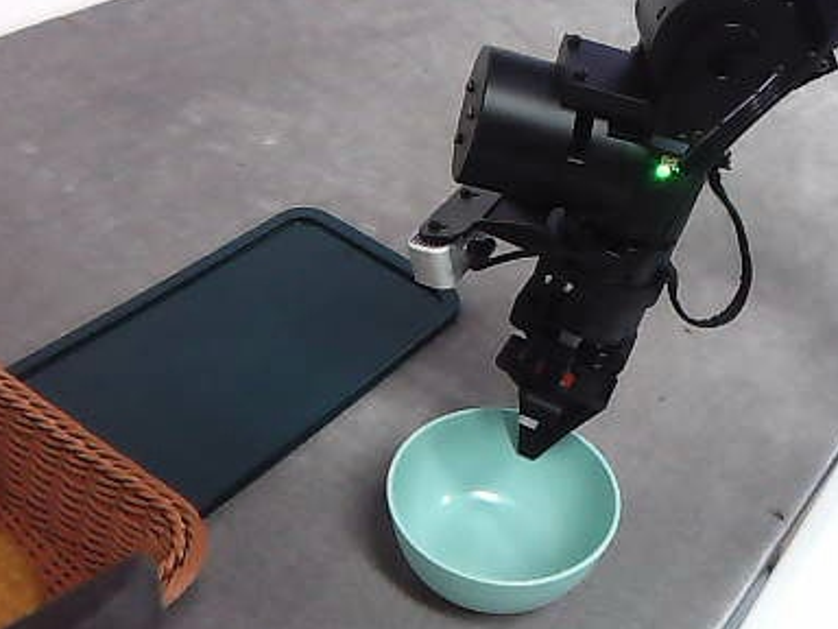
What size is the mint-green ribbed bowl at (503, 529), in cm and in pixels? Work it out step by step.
Actual span ≈ 12.0 cm
Opposite edges: (389, 473), (603, 551)
Apparent span = sqrt((603 - 389)^2 + (551 - 473)^2) = 228 px
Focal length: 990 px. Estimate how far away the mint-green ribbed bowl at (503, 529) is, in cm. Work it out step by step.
Depth = focal length * actual span / apparent span = 990 * 12.0 / 228 = 52.1 cm
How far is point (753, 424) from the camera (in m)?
0.640
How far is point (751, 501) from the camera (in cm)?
59.3
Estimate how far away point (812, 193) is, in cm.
85.2
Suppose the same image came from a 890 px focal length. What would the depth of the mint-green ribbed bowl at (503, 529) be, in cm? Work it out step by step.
Depth = focal length * actual span / apparent span = 890 * 12.0 / 228 = 46.8 cm
